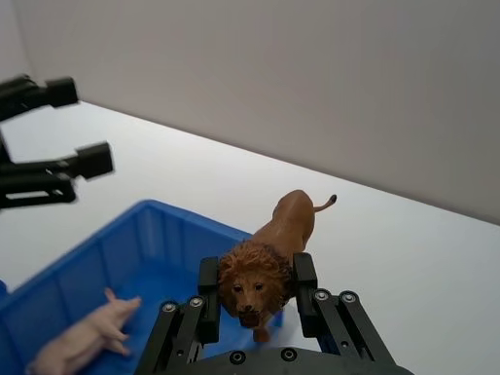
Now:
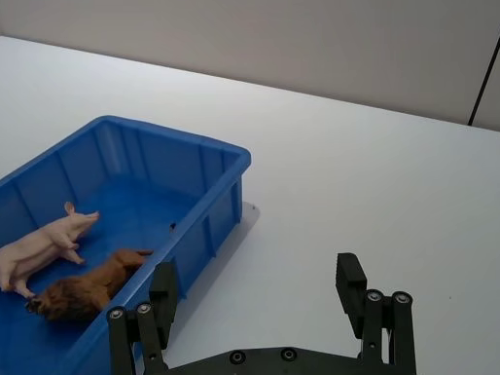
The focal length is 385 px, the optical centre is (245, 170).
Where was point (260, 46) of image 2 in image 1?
[295, 127]
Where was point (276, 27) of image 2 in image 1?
[313, 112]
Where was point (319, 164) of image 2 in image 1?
[357, 260]
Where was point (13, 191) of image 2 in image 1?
[53, 282]
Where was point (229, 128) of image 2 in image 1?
[262, 210]
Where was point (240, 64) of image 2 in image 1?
[273, 141]
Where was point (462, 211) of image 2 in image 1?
out of view
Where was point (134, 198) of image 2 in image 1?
[169, 287]
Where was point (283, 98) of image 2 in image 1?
[315, 181]
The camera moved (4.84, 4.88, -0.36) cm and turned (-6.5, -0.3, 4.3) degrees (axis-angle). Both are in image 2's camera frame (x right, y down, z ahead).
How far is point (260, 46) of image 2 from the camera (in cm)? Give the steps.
In image 1: (295, 127)
Lens distortion: small
Corrected for the turn = (295, 127) rotated by (6.5, 0.3, -4.3) degrees = (293, 78)
Disparity in x = 293 − 260 = 33 px
Pixels from centre = 293 − 245 = 48 px
Depth = (focal length × move right − pixels from centre × move ahead) ÷ disparity = (385 × 4.84 − 48 × (-0.36)) ÷ 33 = (1863.4 − (-17.28)) ÷ 33 = 1880.68 ÷ 33 = 57.0 cm
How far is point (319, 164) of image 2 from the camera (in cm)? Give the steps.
In image 1: (357, 260)
Lens distortion: small
Corrected for the turn = (357, 260) rotated by (6.5, 0.3, -4.3) degrees = (362, 207)
Disparity in x = 362 − 319 = 43 px
Pixels from centre = 362 − 245 = 117 px
Depth = (focal length × move right − pixels from centre × move ahead) ÷ disparity = (385 × 4.84 − 117 × (-0.36)) ÷ 43 = (1863.4 − (-42.12)) ÷ 43 = 1905.52 ÷ 43 = 44.3 cm
